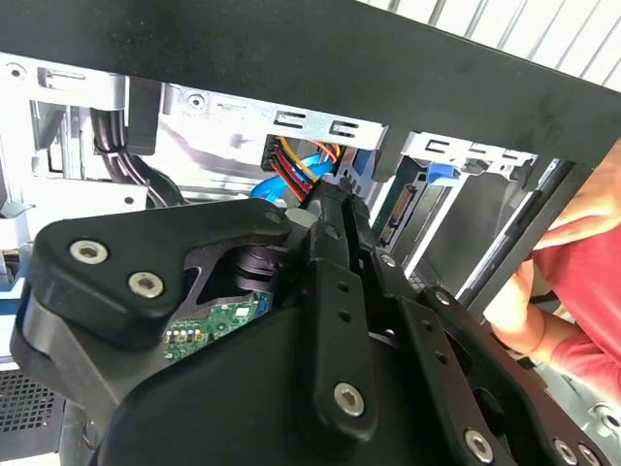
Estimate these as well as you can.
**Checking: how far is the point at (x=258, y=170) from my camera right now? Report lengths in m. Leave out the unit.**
0.345

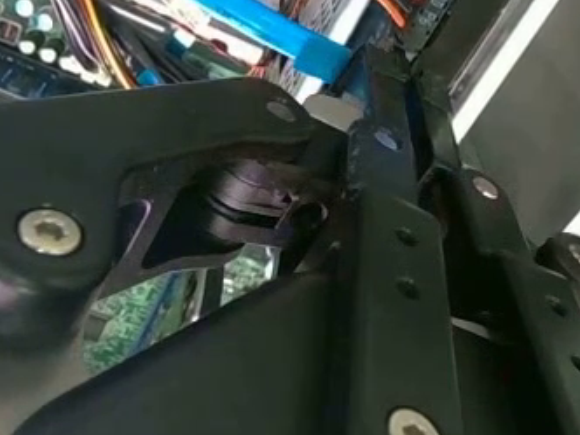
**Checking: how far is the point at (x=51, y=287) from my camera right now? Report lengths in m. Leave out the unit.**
0.069

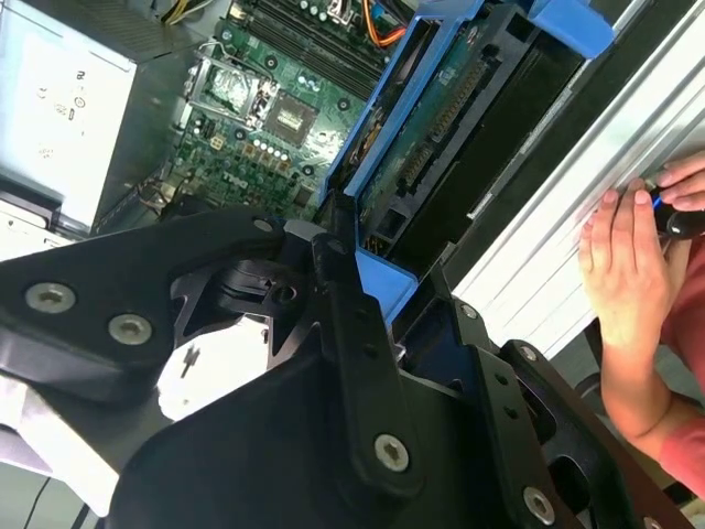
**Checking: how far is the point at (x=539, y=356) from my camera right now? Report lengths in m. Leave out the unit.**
0.119

